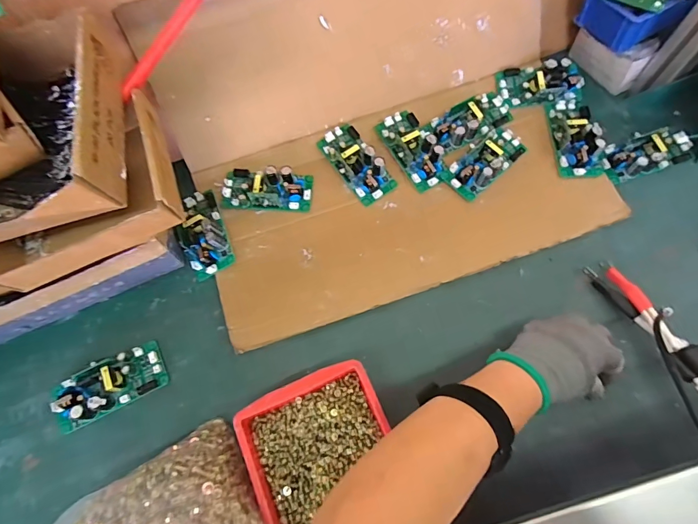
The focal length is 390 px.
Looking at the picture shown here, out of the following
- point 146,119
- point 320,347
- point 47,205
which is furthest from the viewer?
point 320,347

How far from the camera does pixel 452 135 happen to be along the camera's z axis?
1.745 ft

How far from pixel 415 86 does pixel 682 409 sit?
0.481m

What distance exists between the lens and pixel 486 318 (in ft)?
1.517

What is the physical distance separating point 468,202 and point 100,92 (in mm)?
411

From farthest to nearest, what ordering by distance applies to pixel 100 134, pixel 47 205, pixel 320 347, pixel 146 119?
pixel 320 347
pixel 146 119
pixel 100 134
pixel 47 205

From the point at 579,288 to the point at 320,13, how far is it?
0.460m

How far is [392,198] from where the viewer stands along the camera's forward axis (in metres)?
0.519

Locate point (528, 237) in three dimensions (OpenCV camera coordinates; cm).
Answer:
(22.5, -3.0, 49.4)

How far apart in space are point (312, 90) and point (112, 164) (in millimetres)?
289

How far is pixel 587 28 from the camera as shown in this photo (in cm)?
54.5

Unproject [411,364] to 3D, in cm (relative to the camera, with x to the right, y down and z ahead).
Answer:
(7.0, 11.5, 44.4)

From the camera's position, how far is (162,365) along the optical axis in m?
0.449

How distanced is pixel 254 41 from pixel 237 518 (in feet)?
1.679

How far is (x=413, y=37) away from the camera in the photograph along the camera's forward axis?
517 millimetres

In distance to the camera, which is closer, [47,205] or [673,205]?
[47,205]

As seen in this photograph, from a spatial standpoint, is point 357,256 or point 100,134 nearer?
point 100,134

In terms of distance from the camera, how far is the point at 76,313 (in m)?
0.472

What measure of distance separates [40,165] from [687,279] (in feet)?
2.270

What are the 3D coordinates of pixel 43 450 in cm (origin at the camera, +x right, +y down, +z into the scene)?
(-32.5, 20.1, 42.1)

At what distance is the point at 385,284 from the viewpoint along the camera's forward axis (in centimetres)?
47.5

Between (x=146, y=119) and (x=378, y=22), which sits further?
(x=378, y=22)

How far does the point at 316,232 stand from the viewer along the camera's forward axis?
0.506 metres
